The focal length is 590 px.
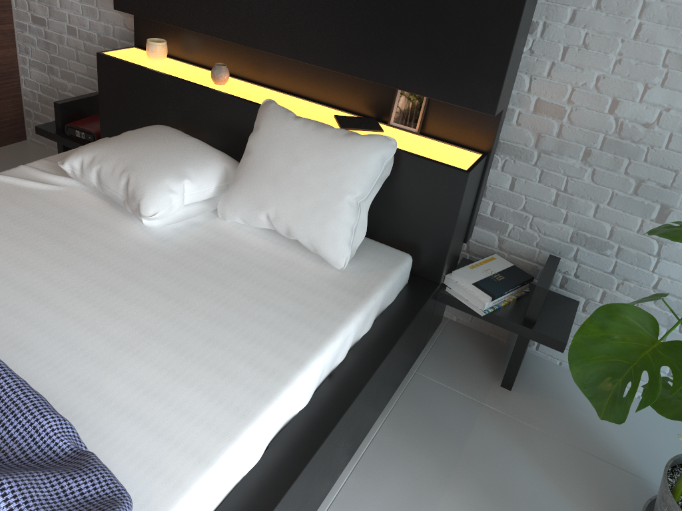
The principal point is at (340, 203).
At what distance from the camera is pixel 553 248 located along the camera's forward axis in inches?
84.2

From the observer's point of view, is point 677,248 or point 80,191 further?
point 80,191

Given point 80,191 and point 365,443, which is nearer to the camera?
point 365,443

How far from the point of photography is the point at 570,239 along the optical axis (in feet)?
6.88

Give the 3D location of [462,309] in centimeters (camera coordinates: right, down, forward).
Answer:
(43, 37, 206)

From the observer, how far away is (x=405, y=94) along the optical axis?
6.94 feet

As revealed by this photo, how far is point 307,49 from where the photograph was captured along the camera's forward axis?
6.97ft

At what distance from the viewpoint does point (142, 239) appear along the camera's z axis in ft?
6.15

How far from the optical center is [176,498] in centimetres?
111

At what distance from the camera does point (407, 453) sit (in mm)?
1817

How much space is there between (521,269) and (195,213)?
119cm

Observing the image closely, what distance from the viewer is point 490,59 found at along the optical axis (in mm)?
1828

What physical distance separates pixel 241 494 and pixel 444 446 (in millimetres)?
828

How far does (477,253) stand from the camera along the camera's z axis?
7.52 feet

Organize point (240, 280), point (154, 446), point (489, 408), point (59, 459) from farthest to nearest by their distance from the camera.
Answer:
point (489, 408), point (240, 280), point (154, 446), point (59, 459)

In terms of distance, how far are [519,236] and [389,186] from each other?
1.81 feet

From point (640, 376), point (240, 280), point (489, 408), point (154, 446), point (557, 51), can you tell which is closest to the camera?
point (640, 376)

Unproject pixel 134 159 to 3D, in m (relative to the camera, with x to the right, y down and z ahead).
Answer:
(-0.70, -0.15, 1.99)

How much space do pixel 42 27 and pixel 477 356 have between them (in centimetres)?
265

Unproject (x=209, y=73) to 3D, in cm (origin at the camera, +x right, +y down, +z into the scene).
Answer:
(-55, -54, 244)

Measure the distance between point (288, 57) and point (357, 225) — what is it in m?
0.69

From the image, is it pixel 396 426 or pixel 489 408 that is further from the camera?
pixel 489 408

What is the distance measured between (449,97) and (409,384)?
101 cm
